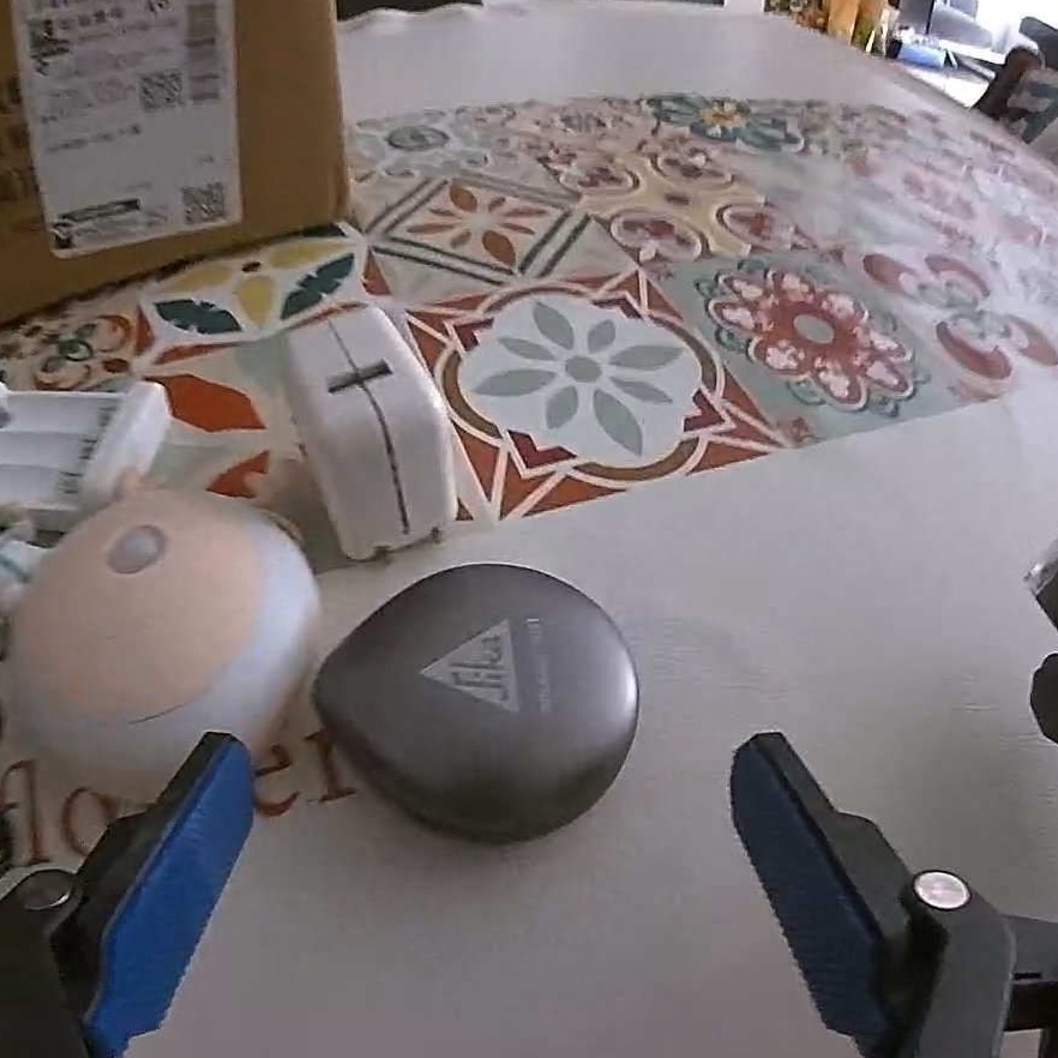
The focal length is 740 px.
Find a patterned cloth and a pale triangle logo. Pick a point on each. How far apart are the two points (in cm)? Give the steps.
Patterned cloth: at (630, 294), depth ≈ 24.5 cm
Pale triangle logo: at (476, 667), depth ≈ 12.8 cm
Gap across the image ≈ 12.1 cm
Depth gap = 24.5 - 12.8 = 11.7 cm
Straight-line distance = sqrt(gap across the image^2 + depth gap^2) = sqrt(12.1^2 + 11.7^2) = 16.8 cm
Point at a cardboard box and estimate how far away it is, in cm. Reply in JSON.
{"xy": [170, 115], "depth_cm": 20.4}
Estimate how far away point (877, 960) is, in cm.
6.0
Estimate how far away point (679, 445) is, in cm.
20.1
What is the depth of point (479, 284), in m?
0.247
